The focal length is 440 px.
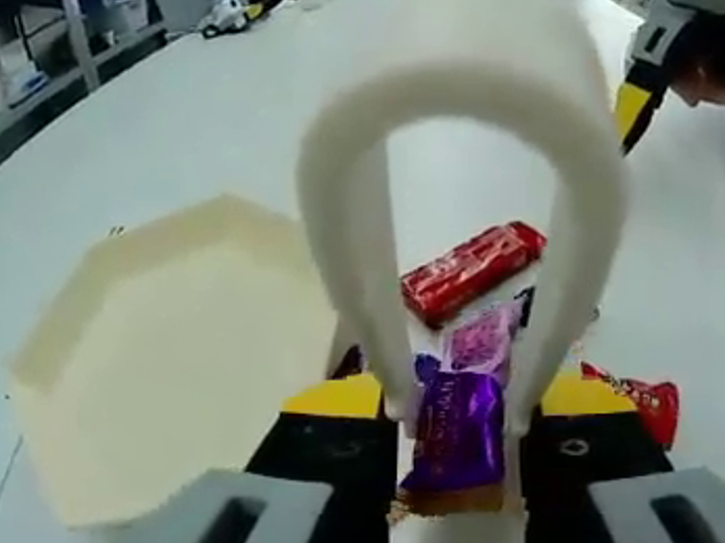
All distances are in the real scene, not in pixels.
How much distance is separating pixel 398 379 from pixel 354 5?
1058 millimetres

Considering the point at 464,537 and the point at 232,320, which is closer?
the point at 464,537

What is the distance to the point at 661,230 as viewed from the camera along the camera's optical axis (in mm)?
211

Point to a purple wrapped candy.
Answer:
(460,431)

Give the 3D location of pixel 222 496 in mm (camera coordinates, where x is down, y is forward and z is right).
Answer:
(38, 65, -25)

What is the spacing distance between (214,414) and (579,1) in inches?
35.26

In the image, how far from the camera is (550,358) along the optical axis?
0.067 meters

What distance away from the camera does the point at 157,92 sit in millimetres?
667

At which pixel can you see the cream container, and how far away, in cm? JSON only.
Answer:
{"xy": [155, 347], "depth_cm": 22.6}

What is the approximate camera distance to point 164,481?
0.164 m

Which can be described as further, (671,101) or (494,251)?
(671,101)

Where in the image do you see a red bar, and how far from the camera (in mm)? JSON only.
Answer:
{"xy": [469, 272], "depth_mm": 206}

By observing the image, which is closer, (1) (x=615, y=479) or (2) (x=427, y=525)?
(1) (x=615, y=479)

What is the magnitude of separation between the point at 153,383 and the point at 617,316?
23.1 centimetres

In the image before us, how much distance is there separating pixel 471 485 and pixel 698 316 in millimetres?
150

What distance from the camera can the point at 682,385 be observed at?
14.7 cm

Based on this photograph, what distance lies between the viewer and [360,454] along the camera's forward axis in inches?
3.30

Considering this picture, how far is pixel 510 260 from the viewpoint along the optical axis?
0.686 feet

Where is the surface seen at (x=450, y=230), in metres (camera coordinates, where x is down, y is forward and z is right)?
(-0.024, 0.255, 0.051)

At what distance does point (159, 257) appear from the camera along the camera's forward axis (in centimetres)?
27.3

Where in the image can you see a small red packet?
(640, 404)
